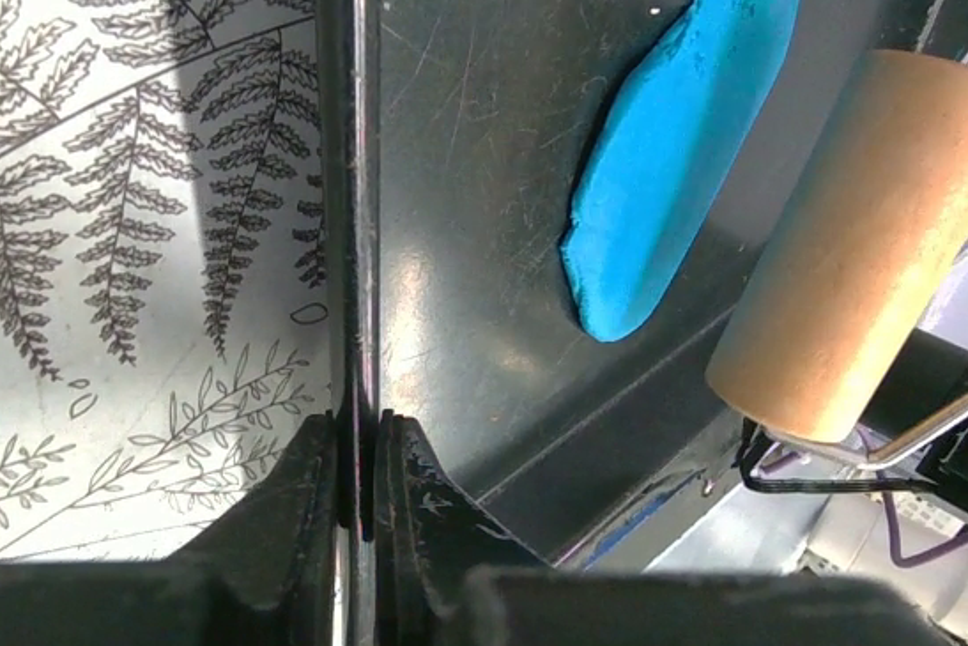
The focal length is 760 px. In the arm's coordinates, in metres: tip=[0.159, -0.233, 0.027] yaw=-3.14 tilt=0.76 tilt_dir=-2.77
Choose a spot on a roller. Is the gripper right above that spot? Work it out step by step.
Roller: pixel (933, 121)
Going straight down, the gripper lands at: (308, 386)
Offset right in the image ≈ 0.136 m
Offset up in the image ≈ 0.043 m
Image right, in the arm's axes = (cos(yaw), sin(yaw)) = (cos(-3.14), sin(-3.14)) = (-1.000, -0.002)
Image up, in the arm's axes = (-sin(yaw), cos(yaw)) = (0.002, -1.000)
Move = offset right × image right + offset up × image up = 0.136 × (-1.000, -0.002) + 0.043 × (0.002, -1.000) = (-0.136, -0.043) m
New position = tip + move = (0.159, -0.233) + (-0.136, -0.043) = (0.023, -0.276) m
Distance to move = √((-0.136)² + (-0.043)²) = 0.143 m
Lined up (within 0.02 m)? 0.143 ≥ 0.02, so no
